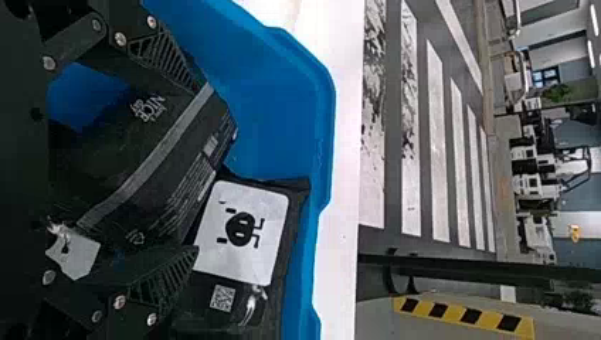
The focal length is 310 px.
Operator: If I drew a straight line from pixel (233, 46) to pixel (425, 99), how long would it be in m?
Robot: 3.29 meters
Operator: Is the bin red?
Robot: No, the bin is blue.
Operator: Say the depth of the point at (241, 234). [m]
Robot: 0.20 meters
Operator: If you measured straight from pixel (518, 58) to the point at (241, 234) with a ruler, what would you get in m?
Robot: 8.76 meters
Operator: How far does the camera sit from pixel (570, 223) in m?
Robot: 6.54 meters
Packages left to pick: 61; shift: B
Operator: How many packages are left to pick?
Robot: 61 packages
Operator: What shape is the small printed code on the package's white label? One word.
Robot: Square
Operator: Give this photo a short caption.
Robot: Robot gripper over dark packages in a blue bin
